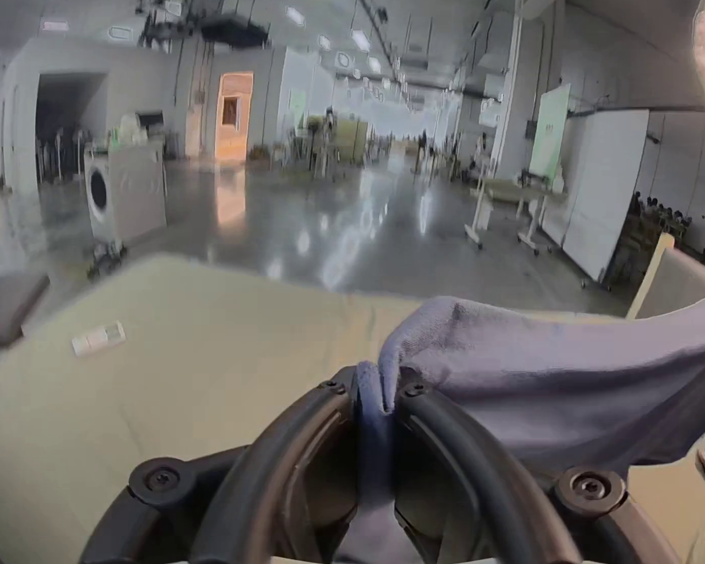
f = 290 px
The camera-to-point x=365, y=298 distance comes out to 0.85m.
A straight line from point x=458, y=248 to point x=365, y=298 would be 2.06m long.
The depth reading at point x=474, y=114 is 5.06m.
